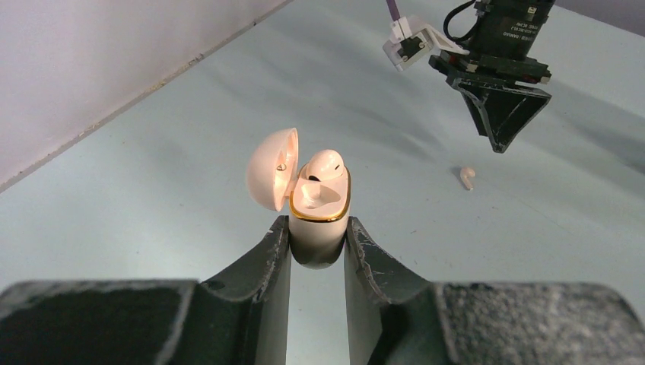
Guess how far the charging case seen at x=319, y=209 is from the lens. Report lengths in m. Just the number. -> 0.120
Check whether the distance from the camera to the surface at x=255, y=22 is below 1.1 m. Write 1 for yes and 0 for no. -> 1
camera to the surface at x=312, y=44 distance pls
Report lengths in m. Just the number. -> 0.585
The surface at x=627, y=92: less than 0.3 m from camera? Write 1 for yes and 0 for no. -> 0
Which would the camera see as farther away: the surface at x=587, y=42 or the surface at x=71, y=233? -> surface at x=587, y=42
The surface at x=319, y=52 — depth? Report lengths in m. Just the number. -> 0.573
